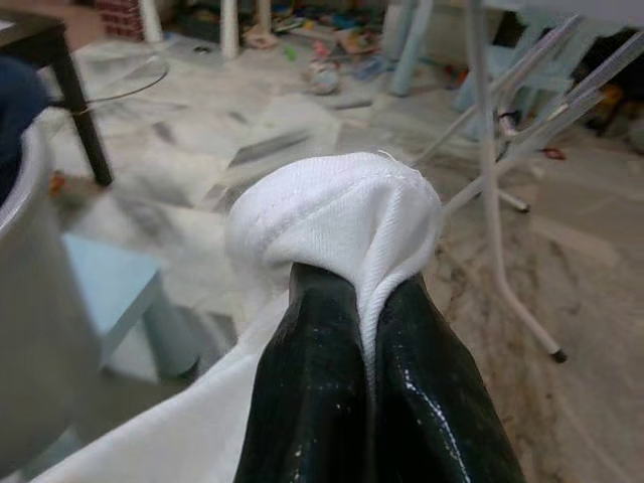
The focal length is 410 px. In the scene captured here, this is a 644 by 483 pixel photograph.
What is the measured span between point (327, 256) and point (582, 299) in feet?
3.996

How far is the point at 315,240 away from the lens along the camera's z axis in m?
0.079

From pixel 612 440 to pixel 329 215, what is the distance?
1051 mm

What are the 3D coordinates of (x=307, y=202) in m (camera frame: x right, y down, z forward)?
(-0.004, -0.008, 0.083)

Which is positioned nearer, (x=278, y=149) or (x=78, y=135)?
(x=78, y=135)

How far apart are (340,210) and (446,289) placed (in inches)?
40.07

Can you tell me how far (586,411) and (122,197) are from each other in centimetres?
124.5

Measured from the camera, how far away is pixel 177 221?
1085mm

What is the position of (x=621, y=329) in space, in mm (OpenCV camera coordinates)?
(745, 225, 1022)

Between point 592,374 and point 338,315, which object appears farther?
point 592,374

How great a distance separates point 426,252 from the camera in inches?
3.19

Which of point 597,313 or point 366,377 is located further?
point 597,313

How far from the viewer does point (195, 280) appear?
3.159 feet

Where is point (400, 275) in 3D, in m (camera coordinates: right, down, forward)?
(0.014, 0.006, 0.075)

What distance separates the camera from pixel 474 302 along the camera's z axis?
1.022m

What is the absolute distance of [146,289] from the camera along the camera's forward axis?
600 mm

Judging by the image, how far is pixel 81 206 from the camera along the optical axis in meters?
1.078

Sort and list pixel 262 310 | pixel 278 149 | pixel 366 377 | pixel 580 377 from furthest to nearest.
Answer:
pixel 278 149 > pixel 580 377 > pixel 262 310 > pixel 366 377

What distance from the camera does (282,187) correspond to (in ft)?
0.303

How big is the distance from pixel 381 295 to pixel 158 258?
1.009 metres

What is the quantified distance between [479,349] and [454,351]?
961mm

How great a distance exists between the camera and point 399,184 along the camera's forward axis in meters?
0.080

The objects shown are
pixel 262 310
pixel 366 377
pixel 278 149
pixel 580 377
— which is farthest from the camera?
pixel 278 149
